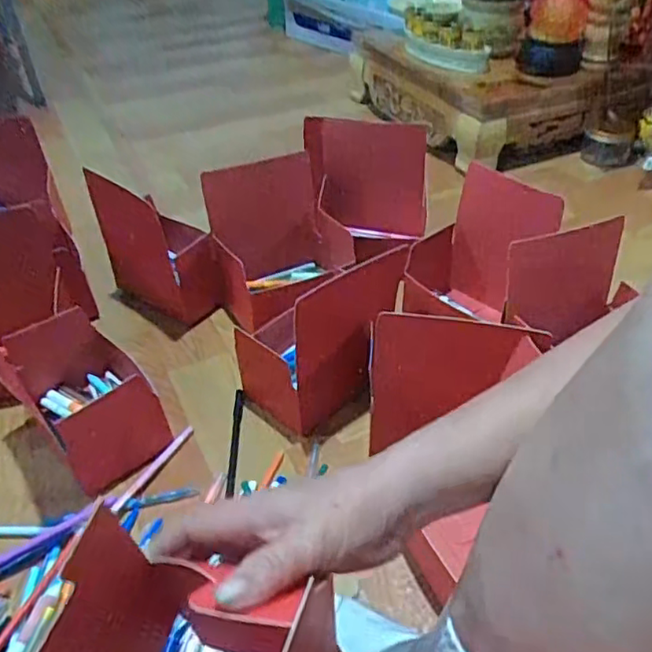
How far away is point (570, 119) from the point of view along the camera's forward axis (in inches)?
44.77

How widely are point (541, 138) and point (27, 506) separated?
3.314ft

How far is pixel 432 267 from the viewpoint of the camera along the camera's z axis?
2.889ft

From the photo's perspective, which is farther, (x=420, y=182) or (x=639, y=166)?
(x=639, y=166)

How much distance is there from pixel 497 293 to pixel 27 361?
0.636m

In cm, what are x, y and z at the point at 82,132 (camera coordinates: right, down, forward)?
(-53.2, -42.4, 139.2)

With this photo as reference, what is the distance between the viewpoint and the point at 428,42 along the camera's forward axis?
133.9cm

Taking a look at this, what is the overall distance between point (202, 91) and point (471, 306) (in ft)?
3.288

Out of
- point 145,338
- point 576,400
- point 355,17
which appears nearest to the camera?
point 576,400

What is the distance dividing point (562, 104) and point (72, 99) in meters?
1.232

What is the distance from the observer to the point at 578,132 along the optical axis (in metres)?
1.154

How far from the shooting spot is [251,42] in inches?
76.53

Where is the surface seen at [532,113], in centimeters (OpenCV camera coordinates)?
(37.2, -38.2, 111.6)

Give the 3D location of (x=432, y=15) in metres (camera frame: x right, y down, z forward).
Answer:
(0.235, -0.685, 1.379)

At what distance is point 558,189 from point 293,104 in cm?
66.1

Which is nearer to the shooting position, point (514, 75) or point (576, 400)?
point (576, 400)

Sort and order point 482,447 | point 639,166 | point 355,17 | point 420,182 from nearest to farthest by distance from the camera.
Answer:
point 482,447 → point 420,182 → point 639,166 → point 355,17

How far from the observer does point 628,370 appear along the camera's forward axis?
219mm

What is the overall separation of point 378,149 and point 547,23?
1.391 feet

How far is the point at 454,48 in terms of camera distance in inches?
48.77

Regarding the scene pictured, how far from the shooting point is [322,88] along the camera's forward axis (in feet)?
4.923

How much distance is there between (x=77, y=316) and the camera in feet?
2.424
